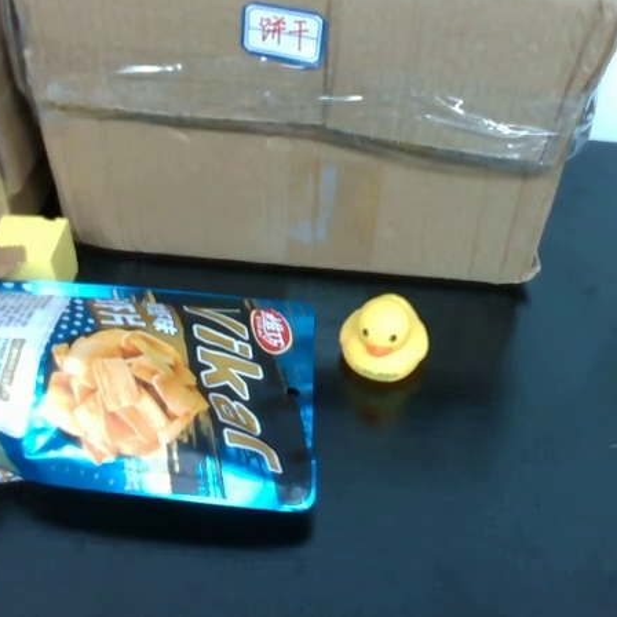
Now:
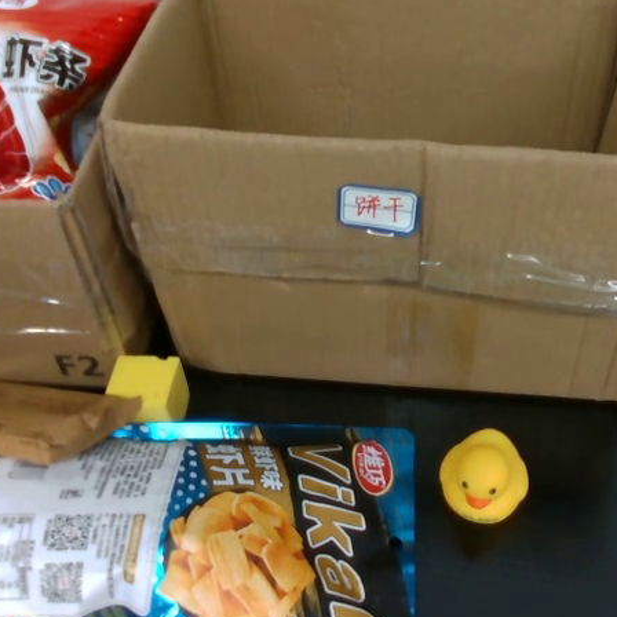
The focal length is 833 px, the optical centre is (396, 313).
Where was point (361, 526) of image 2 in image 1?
[258, 375]
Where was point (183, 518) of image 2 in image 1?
[67, 344]
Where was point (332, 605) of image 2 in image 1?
[226, 431]
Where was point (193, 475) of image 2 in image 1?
[79, 316]
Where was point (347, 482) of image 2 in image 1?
[245, 338]
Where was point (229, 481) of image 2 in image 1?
[118, 321]
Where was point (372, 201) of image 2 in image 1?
[277, 24]
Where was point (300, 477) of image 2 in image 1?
[196, 326]
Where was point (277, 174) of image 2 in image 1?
out of view
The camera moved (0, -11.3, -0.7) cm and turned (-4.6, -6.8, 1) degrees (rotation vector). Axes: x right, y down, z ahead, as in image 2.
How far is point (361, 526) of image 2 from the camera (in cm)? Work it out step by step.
Same point in image 1: (258, 375)
Lens distortion: small
With the camera's turn undone = (258, 375) rotated by (4.6, 6.8, -1) degrees = (359, 309)
Disparity in y = 309 - 526 = -217 px
Pixels from centre = 309 - 313 = -4 px
Depth = (focal length · move down - pixels from centre · move ahead) / disparity = (833 · (-11.3) - (-4) · (-0.7)) / (-217) = (-9412.9 - 2.8) / (-217) = -9415.7 / (-217) = 43.4 cm
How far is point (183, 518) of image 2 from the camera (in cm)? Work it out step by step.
Same point in image 1: (67, 344)
Lens distortion: small
With the camera's turn undone = (67, 344) rotated by (4.6, 6.8, -1) degrees = (177, 282)
Disparity in y = 282 - 518 = -236 px
Pixels from centre = 282 - 313 = -31 px
Depth = (focal length · move down - pixels from centre · move ahead) / disparity = (833 · (-11.3) - (-31) · (-0.7)) / (-236) = (-9412.9 - 21.7) / (-236) = -9434.6 / (-236) = 40.0 cm
